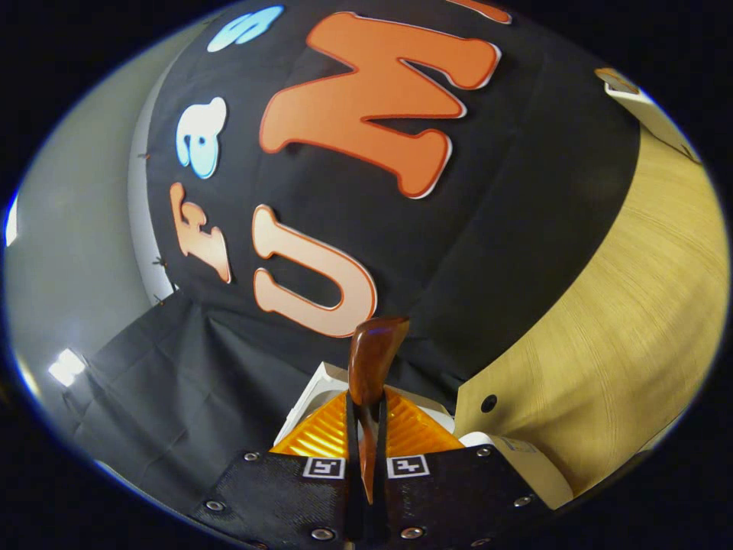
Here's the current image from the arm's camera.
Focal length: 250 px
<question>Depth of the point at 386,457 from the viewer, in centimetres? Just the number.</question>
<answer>6.7</answer>
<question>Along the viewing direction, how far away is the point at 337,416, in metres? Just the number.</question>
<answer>0.099</answer>
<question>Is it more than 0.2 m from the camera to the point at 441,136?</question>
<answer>yes</answer>
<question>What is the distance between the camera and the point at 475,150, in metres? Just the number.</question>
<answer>0.302</answer>
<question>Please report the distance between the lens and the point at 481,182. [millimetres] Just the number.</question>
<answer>330</answer>
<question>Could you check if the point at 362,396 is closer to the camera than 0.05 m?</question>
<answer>no</answer>
